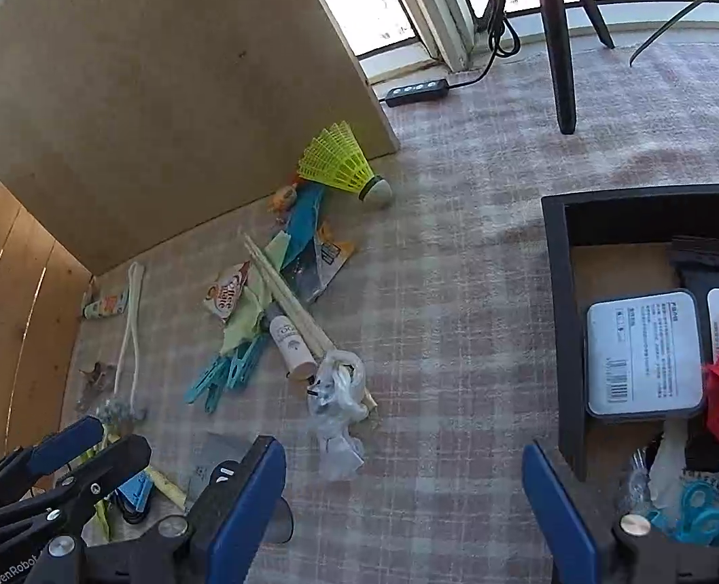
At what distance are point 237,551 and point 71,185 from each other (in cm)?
56.5

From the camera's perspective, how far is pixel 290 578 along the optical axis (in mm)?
248

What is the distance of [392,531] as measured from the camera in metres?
0.233

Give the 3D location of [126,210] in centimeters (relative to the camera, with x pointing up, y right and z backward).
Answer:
(11.2, -30.8, -48.5)

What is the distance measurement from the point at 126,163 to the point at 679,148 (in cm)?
55.5

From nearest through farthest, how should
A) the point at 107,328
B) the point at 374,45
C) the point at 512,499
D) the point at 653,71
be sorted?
the point at 512,499 < the point at 653,71 < the point at 374,45 < the point at 107,328

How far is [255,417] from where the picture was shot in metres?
0.323

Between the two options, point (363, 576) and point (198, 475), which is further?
point (198, 475)

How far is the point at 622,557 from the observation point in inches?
2.25

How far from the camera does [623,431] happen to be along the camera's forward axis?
18.9 centimetres

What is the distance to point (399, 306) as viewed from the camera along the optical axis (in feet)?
0.997

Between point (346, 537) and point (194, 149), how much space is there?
389 mm

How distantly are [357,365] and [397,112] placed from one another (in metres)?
0.279

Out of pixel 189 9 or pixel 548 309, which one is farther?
pixel 189 9

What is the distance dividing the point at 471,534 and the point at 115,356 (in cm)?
47.5

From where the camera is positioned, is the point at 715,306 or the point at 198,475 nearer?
the point at 715,306

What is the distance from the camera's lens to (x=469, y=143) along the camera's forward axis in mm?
345

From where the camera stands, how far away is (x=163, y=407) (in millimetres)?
387

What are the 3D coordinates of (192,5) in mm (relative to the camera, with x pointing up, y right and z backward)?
(248, -149, -277)

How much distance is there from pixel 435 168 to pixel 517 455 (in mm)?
243

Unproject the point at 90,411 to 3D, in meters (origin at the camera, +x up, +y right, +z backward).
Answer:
(-0.148, -0.367, -0.462)

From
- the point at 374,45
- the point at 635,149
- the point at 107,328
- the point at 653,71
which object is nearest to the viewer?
the point at 635,149

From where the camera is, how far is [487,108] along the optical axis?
0.355 meters
